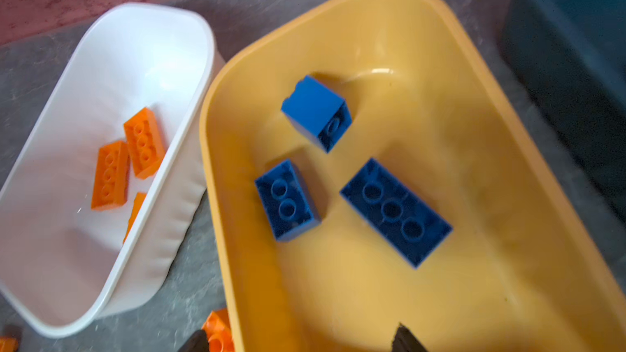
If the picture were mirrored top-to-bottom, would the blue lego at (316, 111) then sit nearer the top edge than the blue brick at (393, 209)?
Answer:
No
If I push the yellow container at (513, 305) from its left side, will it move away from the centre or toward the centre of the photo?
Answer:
Away from the centre
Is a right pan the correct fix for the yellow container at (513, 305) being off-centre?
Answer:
Yes
